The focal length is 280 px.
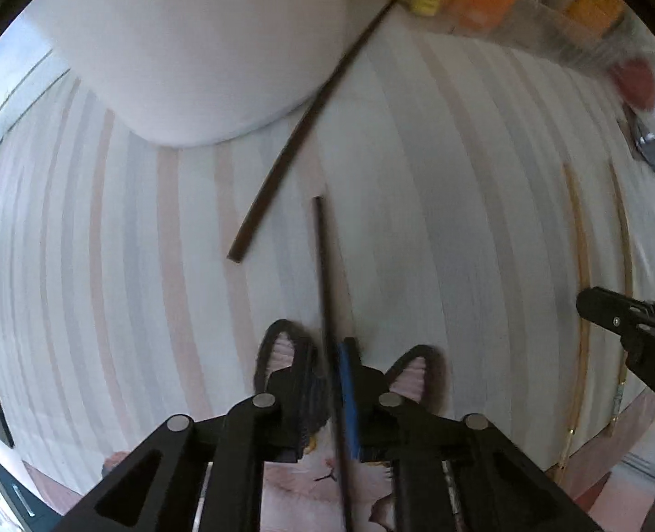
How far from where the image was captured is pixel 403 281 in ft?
0.59

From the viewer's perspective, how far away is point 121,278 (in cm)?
18.8

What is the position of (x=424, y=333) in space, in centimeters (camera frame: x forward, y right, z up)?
(17.4, 6.4, -4.5)

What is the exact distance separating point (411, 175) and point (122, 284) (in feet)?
0.80

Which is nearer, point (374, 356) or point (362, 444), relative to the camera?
point (362, 444)

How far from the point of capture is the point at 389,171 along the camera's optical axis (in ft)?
0.62

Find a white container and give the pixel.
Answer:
[196,44]

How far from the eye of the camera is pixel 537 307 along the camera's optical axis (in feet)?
0.56

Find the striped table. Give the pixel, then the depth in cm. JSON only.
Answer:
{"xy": [439, 190], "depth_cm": 18.7}

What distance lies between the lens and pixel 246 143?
0.19m

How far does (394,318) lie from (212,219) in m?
0.14

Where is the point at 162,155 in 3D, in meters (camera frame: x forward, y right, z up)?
(0.196, -0.140, 0.095)

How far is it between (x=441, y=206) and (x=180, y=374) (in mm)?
228

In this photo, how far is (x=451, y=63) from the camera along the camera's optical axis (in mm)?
199

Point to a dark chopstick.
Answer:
(324, 282)

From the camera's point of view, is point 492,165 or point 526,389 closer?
point 526,389

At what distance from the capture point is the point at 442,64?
199 mm

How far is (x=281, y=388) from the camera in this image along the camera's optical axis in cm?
8.6

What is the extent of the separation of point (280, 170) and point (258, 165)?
0.02 metres
